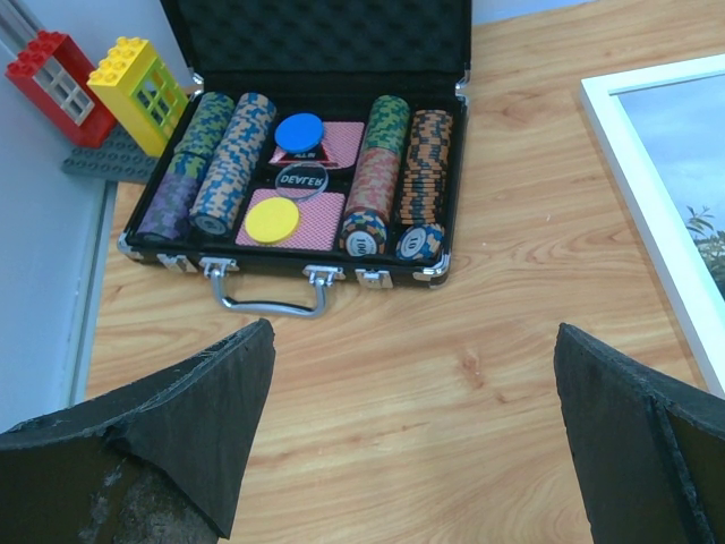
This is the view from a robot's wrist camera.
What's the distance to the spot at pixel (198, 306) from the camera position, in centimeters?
45.9 centimeters.
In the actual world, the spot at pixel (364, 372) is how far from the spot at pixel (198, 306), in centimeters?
16.8 centimeters.
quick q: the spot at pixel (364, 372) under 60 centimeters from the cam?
Yes.
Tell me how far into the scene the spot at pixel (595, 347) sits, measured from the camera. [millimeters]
114 millimeters.
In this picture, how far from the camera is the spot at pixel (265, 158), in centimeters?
50.4 centimeters.
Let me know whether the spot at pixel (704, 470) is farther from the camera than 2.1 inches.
Yes.
